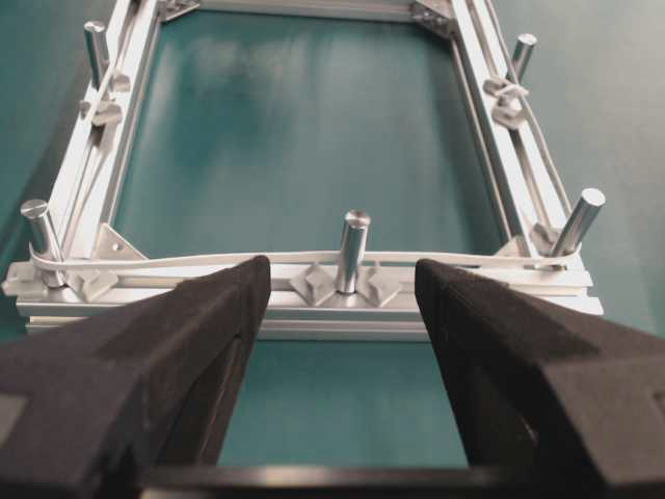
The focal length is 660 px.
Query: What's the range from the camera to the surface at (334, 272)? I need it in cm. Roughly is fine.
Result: 35 cm
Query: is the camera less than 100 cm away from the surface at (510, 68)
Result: yep
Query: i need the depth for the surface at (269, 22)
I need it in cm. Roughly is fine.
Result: 56 cm
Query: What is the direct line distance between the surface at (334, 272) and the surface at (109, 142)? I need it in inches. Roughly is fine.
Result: 7 in
